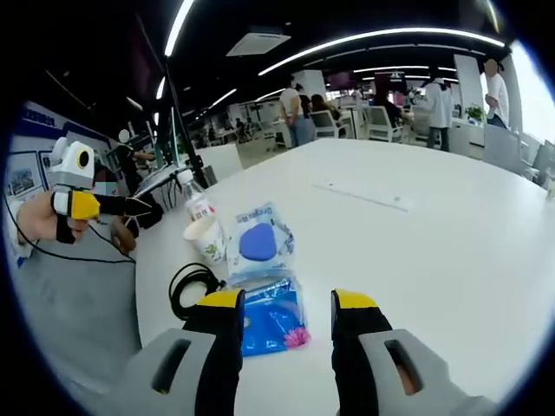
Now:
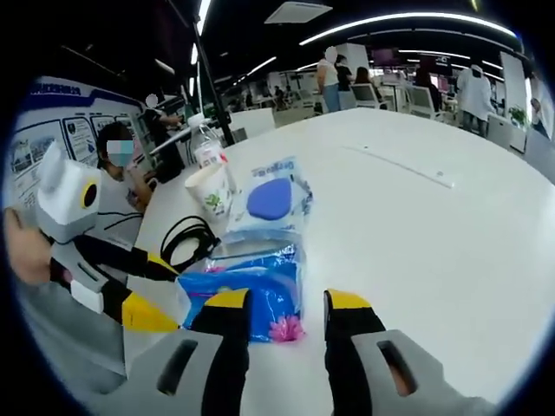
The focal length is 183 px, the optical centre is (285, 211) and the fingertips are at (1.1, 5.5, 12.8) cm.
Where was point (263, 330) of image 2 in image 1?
[278, 341]
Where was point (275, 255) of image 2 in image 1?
[274, 287]
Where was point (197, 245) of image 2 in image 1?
[205, 289]
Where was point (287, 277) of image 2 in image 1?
[289, 302]
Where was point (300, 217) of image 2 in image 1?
[287, 256]
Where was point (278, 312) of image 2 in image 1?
[288, 327]
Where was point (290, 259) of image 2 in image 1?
[287, 289]
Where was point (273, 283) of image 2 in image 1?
[279, 308]
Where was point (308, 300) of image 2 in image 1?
[309, 316]
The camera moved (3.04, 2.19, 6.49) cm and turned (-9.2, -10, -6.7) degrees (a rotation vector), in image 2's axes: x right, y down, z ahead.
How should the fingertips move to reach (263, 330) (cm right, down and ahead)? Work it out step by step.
In image 1: (278, 341)
Lens distortion: noticeable, but triangulation still works here
With the camera's turn undone = (278, 341) rotated by (9.2, 10, 6.7) degrees = (297, 301)
Shift in x = 297 − 263 = 34 px
Pixels from centre = 297 − 285 = 12 px
Depth = (focal length × move right − pixels from centre × move ahead) ÷ shift = (183 × 3.04 − 12 × 6.49) ÷ 34 = (556.32 − 77.88) ÷ 34 = 478.44 ÷ 34 = 14.1 cm
Right of the camera ≈ -2.0 cm
Down from the camera ≈ 11.0 cm
From the fingertips = (right, down, depth) − fingertips = (-2.0, 11.0, 14.1) − (1.1, 5.5, 12.8) = (-3.1, 5.5, 1.3) cm
If I closed now, would that point be between the fingertips? no
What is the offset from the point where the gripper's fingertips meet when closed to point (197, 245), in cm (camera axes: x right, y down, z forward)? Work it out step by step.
In image 1: (205, 289)
Lens distortion: too large to triangulate
Estimated depth ≈ 26.0 cm
Right of the camera ≈ -13.8 cm
Down from the camera ≈ 5.4 cm
From the fingertips = (right, down, depth) − fingertips = (-13.8, 5.4, 26.0) − (1.1, 5.5, 12.8) = (-14.9, -0.1, 13.2) cm
If I closed now, would that point be between the fingertips? no
